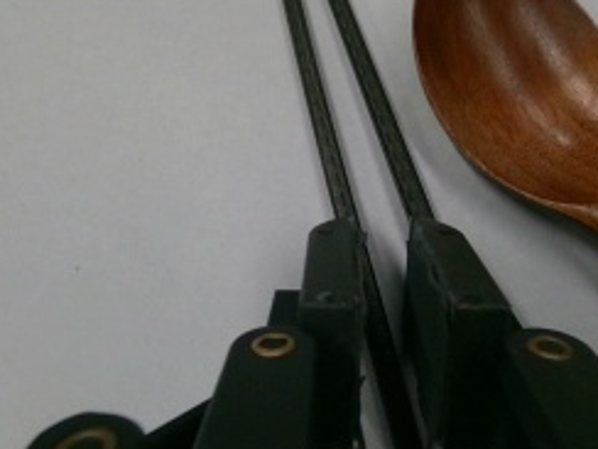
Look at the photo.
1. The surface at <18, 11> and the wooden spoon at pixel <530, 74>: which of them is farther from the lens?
The surface at <18, 11>, by depth.
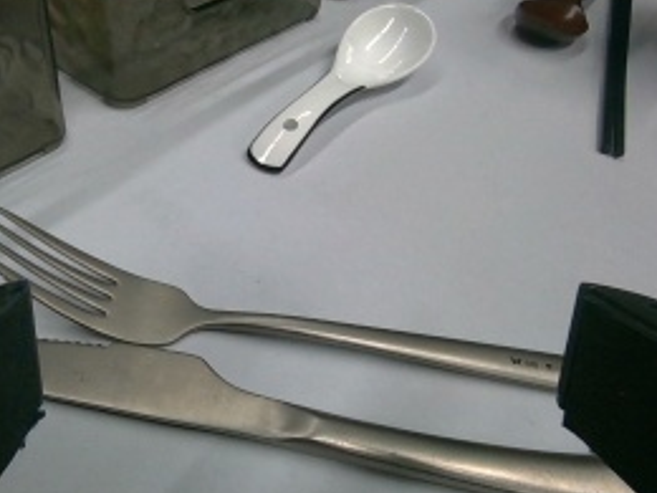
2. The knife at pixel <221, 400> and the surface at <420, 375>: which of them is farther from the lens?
The surface at <420, 375>, by depth.
